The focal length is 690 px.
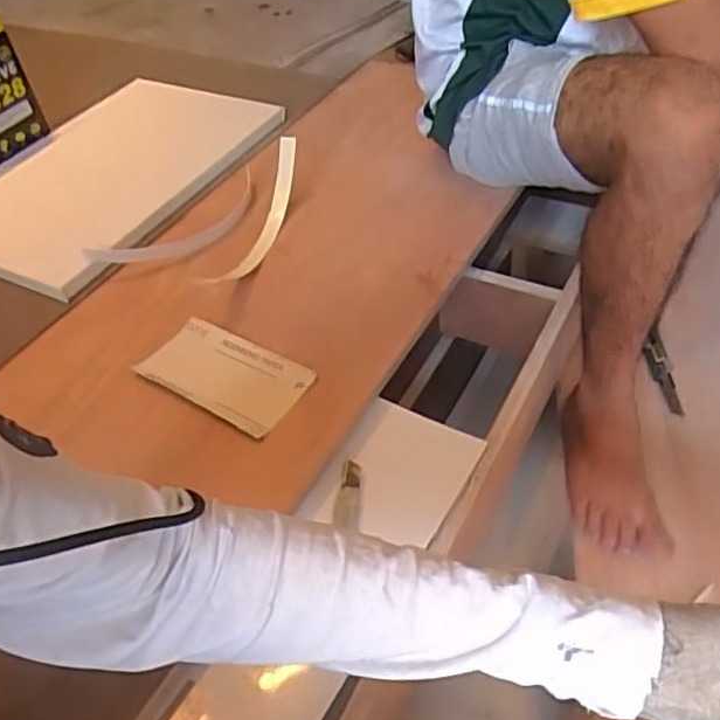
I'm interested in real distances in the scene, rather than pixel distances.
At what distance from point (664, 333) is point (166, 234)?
29.09 inches

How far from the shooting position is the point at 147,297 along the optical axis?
2.916ft

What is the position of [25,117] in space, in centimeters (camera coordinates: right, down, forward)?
(-52.8, -38.3, 109.8)

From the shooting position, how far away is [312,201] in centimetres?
105.0

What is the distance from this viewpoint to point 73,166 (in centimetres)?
125.6

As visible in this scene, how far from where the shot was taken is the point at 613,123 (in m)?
0.604

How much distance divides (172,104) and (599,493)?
0.960 meters

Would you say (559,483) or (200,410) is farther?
(559,483)

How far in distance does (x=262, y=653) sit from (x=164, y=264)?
622 millimetres

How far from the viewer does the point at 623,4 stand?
65.3cm

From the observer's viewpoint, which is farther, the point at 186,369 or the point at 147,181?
the point at 147,181

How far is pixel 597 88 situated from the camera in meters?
0.626

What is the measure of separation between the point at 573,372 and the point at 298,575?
72.3 centimetres

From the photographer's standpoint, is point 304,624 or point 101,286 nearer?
point 304,624

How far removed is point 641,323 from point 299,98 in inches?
31.97

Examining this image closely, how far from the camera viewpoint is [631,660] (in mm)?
355

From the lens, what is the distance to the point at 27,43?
159.0 cm

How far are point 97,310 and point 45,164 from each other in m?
0.530

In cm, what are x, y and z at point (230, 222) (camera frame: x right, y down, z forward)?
(-18.7, -19.9, 100.0)

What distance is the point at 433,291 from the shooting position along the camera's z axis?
83.2 centimetres

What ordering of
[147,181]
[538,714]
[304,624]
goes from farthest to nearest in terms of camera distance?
[147,181]
[538,714]
[304,624]

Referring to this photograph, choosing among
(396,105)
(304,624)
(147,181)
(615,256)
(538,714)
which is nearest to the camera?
(304,624)

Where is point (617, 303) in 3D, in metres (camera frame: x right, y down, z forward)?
(0.257, -0.057, 0.679)
